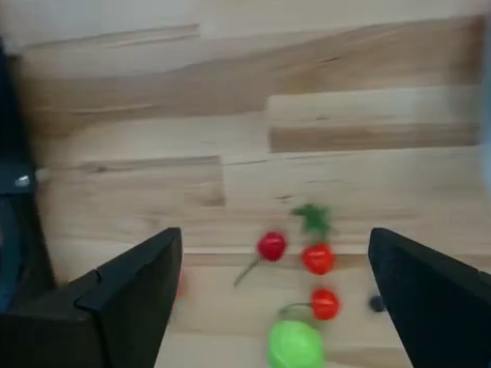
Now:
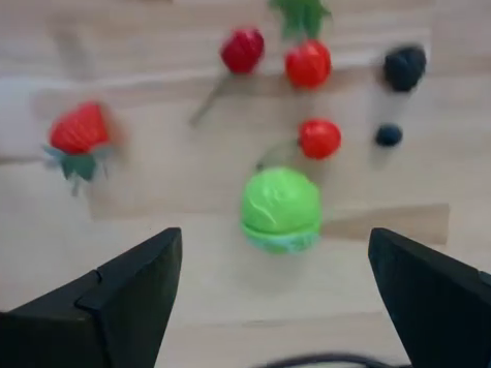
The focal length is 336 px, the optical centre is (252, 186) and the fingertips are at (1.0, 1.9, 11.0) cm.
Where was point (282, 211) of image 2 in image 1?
[293, 362]
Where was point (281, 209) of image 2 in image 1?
[293, 360]
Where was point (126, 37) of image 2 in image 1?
[193, 225]
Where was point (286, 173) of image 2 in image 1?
[299, 329]
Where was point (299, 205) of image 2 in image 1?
[306, 356]
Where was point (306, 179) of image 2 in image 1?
[314, 331]
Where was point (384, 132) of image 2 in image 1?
[374, 305]
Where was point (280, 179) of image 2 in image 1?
[295, 333]
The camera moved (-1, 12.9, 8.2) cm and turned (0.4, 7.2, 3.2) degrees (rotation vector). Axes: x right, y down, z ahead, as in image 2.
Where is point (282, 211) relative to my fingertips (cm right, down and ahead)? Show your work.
Same point in image 1: (293, 362)
Lens distortion: small
Corrected for the turn = (293, 362) rotated by (-0.4, -7.2, -3.2) degrees = (260, 362)
Parallax in y = 362 - 211 = 151 px
Pixels from centre = 362 - 186 = 176 px
Depth = (focal length * move down - pixels from centre * move ahead) / parallax = (336 * 12.9 - 176 * 8.2) / 151 = (4334.4 - 1443.2) / 151 = 2891.2 / 151 = 19.1 cm
Right of the camera = (x - centre x) * depth / focal length = (282 - 252) * 19.1 / 336 = 1.7 cm
Down from the camera = (y - centre y) * depth / focal length = (211 - 186) * 19.1 / 336 = 1.4 cm
Offset = (right, down, depth) - fingertips = (1.7, 1.4, 19.1) - (1.0, 1.9, 11.0) = (0.7, -0.5, 8.1) cm
Is that point where the fingertips would close? no
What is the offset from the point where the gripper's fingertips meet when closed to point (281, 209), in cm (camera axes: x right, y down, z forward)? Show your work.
Same point in image 1: (293, 360)
Lens distortion: small
Corrected for the turn = (293, 360) rotated by (-0.4, -7.2, -3.2) degrees = (260, 360)
Parallax in y = 360 - 209 = 151 px
Pixels from centre = 360 - 186 = 174 px
Depth = (focal length * move down - pixels from centre * move ahead) / parallax = (336 * 12.9 - 174 * 8.2) / 151 = (4334.4 - 1426.8) / 151 = 2907.6 / 151 = 19.3 cm
Right of the camera = (x - centre x) * depth / focal length = (281 - 252) * 19.3 / 336 = 1.7 cm
Down from the camera = (y - centre y) * depth / focal length = (209 - 186) * 19.3 / 336 = 1.3 cm
Offset = (right, down, depth) - fingertips = (1.7, 1.3, 19.3) - (1.0, 1.9, 11.0) = (0.7, -0.6, 8.3) cm
Is that point where the fingertips would close? no
